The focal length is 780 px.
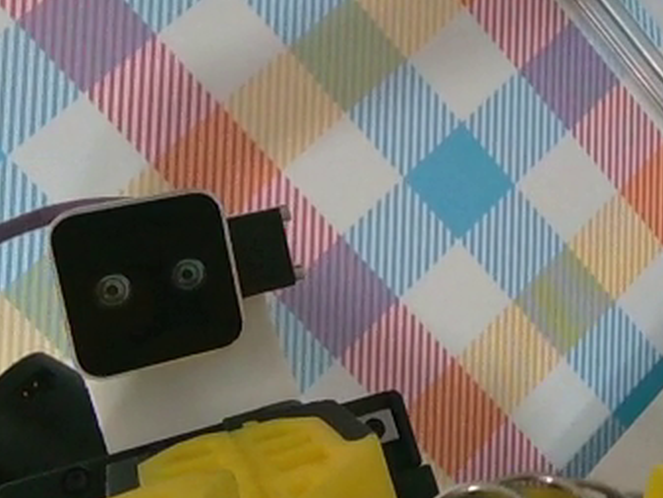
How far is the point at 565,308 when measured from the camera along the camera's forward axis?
0.82 meters

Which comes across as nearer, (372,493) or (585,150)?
(372,493)

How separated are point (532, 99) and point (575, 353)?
0.28m

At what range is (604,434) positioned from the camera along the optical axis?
828mm

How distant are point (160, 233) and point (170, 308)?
19 millimetres

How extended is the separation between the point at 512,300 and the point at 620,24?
32.3 cm

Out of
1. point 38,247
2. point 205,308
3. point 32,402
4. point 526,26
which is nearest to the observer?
point 205,308

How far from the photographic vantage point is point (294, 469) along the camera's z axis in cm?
14.0

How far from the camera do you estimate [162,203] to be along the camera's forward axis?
196 millimetres

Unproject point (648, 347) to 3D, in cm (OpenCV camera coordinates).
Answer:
(35.6, 11.1, 83.7)

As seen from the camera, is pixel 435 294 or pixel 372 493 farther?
pixel 435 294

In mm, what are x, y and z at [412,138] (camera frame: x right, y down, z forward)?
(84, -114, 791)

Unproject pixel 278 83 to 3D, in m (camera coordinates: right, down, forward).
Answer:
(-0.051, -0.164, 0.771)

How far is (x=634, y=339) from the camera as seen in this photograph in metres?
0.83

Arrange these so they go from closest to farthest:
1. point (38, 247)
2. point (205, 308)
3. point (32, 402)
point (205, 308), point (32, 402), point (38, 247)

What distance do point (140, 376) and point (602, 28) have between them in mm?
748

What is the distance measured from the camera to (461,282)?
0.80m

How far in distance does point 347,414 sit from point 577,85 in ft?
2.41

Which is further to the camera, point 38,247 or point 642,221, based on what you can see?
point 642,221

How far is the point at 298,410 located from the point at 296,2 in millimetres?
656

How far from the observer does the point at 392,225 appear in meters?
0.79

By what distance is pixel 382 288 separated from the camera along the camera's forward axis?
2.577 ft

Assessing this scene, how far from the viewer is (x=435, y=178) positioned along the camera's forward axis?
0.79m
